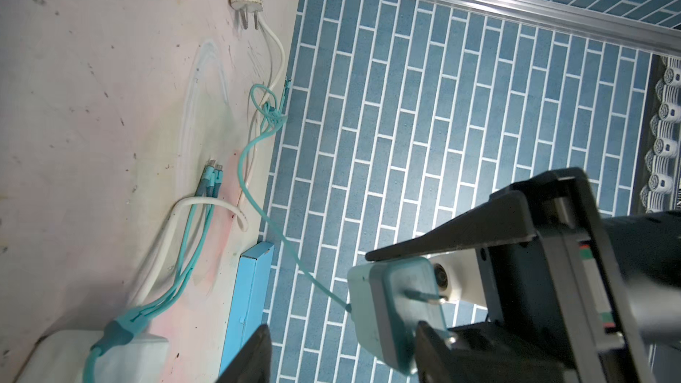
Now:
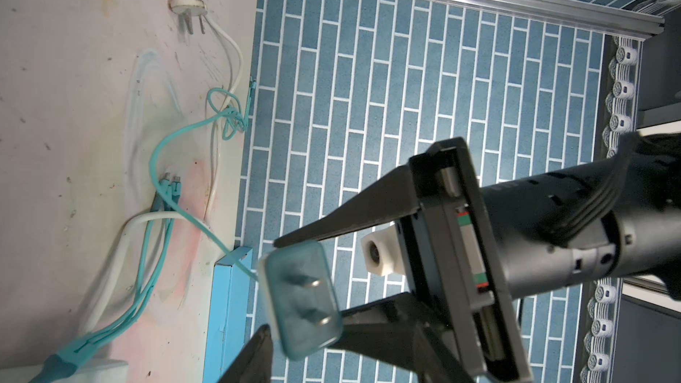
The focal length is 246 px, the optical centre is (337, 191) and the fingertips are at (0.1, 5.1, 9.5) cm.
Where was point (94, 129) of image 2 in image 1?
[159, 110]
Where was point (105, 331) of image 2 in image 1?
[151, 307]
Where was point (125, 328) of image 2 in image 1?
[167, 307]
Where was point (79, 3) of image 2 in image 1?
out of view
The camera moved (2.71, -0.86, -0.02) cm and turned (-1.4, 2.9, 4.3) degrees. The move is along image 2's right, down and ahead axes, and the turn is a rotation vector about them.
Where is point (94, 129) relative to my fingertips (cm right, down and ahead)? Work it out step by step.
Match in image 1: (159, 110)
Lens distortion: small
Corrected for the turn = (159, 110) rotated by (1.4, -2.9, -4.3) degrees = (132, 115)
Shift in x = 132 - 94 = 38 px
Pixels from centre = 132 - 337 = -205 px
Depth = (focal length * move right - pixels from centre * move ahead) / shift = (246 * 2.71 - (-205) * (-0.02)) / 38 = (666.66 - 4.1) / 38 = 662.56 / 38 = 17.4 cm
Right of the camera ≈ -17.3 cm
Down from the camera ≈ -4.2 cm
From the fingertips = (right, down, depth) - fingertips = (-17.3, -4.2, 17.4) - (0.1, 5.1, 9.5) = (-17.4, -9.3, 7.9) cm
Would closing now pinch that exact spot? no
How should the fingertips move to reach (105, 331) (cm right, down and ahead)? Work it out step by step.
Match in image 1: (151, 307)
Lens distortion: small
Corrected for the turn = (151, 307) rotated by (1.4, -2.9, -4.3) degrees = (143, 319)
Shift in x = 143 - 105 = 38 px
Pixels from centre = 143 - 337 = -194 px
Depth = (focal length * move right - pixels from centre * move ahead) / shift = (246 * 2.71 - (-194) * (-0.02)) / 38 = (666.66 - 3.88) / 38 = 662.78 / 38 = 17.4 cm
Right of the camera ≈ -16.5 cm
Down from the camera ≈ 9.2 cm
From the fingertips = (right, down, depth) - fingertips = (-16.5, 9.2, 17.4) - (0.1, 5.1, 9.5) = (-16.6, 4.1, 7.9) cm
Would closing now pinch that exact spot? no
